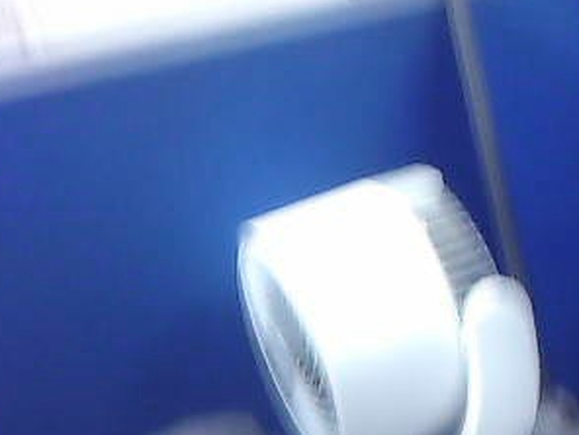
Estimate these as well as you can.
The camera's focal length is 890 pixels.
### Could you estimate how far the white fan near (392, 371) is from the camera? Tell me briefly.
558 millimeters, roughly.

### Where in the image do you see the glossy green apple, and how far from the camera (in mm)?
I don't see any glossy green apple in this image.

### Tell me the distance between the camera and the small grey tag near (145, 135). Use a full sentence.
I don't see any small grey tag in this image.

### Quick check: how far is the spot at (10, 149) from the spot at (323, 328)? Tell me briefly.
About 280 millimeters, straight-line.

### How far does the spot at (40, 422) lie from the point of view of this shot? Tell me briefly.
Close to 706 millimeters.

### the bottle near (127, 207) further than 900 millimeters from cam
This photo doesn't show any bottle.

